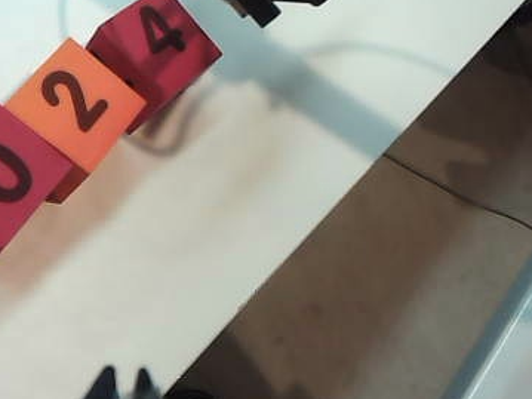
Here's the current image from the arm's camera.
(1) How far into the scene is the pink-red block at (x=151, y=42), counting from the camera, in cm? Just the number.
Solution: 33.7
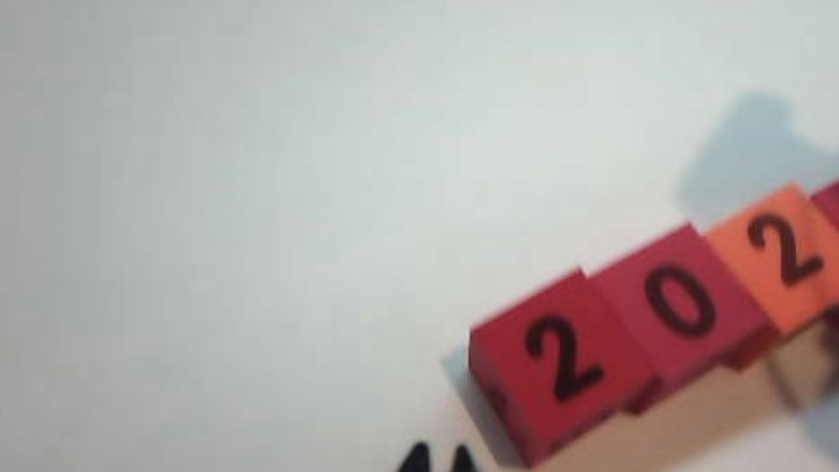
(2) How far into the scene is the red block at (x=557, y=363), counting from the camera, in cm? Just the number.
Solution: 29.6
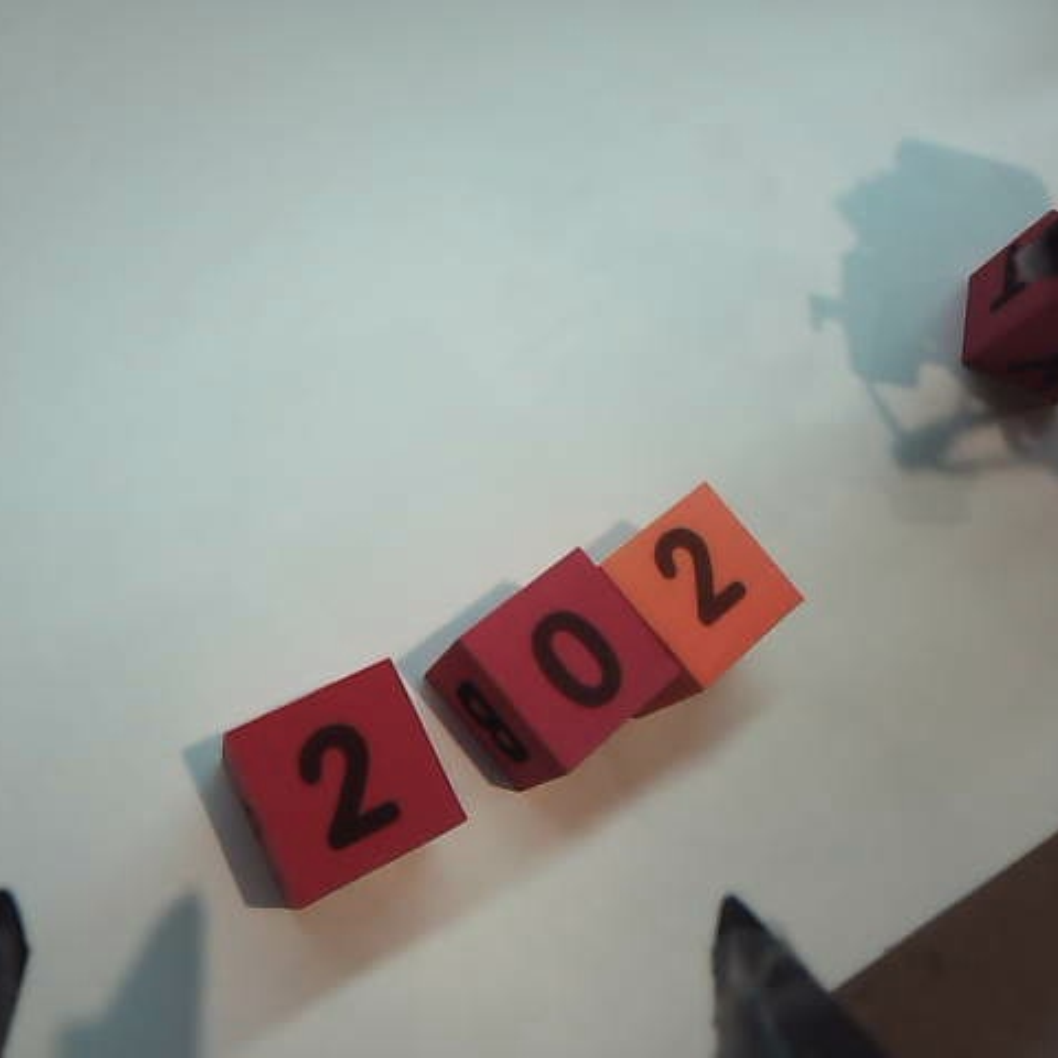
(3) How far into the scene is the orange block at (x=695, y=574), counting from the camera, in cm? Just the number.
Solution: 31.3
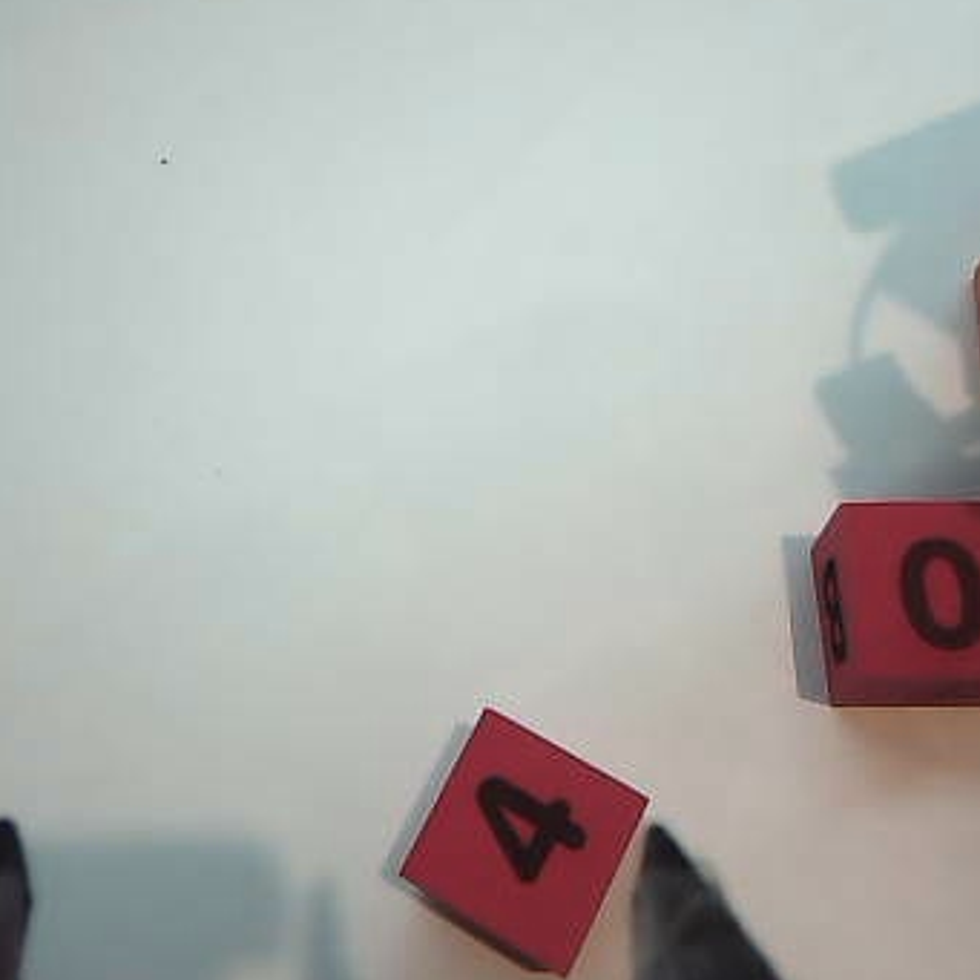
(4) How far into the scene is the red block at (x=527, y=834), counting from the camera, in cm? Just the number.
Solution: 35.2
